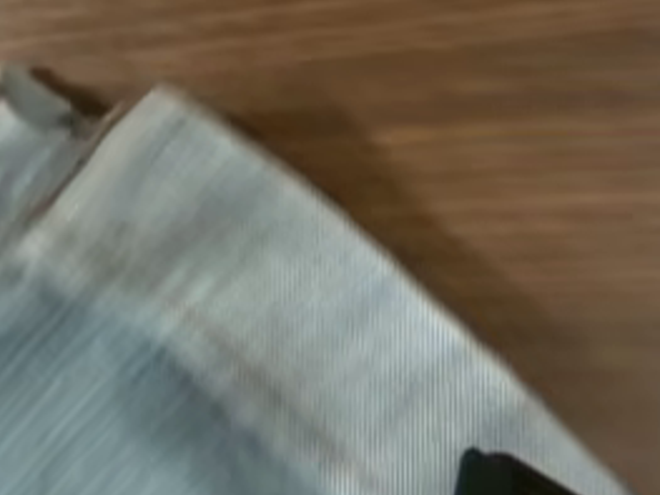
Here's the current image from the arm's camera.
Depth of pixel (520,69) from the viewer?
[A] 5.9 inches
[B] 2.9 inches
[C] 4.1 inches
[A]
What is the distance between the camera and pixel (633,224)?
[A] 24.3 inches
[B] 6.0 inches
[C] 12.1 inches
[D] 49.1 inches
[B]
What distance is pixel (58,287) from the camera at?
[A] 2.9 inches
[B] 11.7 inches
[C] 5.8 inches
[C]
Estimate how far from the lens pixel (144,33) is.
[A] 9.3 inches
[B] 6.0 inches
[B]
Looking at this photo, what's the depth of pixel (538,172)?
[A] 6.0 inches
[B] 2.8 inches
[A]
